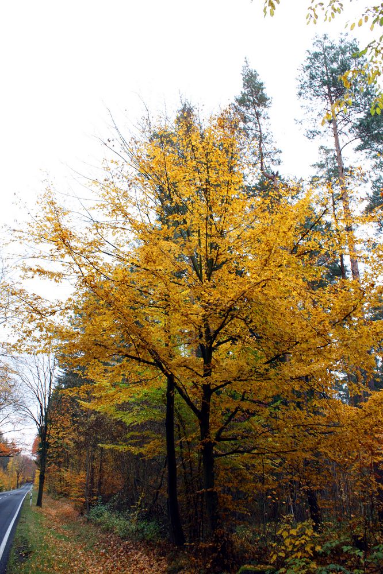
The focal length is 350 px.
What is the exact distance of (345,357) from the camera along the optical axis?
187 inches

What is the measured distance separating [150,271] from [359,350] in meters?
3.01

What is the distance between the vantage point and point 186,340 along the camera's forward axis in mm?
6340

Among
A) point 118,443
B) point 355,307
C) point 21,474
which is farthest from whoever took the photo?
point 21,474

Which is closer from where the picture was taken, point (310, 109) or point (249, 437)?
point (249, 437)

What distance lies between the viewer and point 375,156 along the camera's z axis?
476 inches

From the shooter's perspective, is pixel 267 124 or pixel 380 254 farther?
pixel 267 124

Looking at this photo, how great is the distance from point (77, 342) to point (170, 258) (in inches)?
71.4

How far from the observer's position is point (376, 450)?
193 inches

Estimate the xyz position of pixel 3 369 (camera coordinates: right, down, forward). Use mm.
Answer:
(-7627, 3365, 14164)

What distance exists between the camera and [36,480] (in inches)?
1501

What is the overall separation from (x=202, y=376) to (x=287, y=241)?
2438mm

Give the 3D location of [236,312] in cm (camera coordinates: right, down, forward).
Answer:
(64, 36, 496)

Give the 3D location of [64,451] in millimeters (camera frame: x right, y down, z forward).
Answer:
(-9042, 11696, 24828)

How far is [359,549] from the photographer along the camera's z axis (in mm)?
5195

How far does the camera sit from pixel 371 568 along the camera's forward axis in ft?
14.1

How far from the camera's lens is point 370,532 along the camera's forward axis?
19.4 feet

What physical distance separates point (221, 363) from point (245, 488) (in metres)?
3.13

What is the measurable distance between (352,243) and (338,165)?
670 centimetres

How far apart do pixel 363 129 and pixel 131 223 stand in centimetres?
966

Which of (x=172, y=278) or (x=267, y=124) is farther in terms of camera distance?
(x=267, y=124)

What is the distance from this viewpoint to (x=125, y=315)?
4.84 meters

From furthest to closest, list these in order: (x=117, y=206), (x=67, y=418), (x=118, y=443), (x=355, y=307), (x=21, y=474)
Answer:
(x=21, y=474), (x=67, y=418), (x=118, y=443), (x=117, y=206), (x=355, y=307)
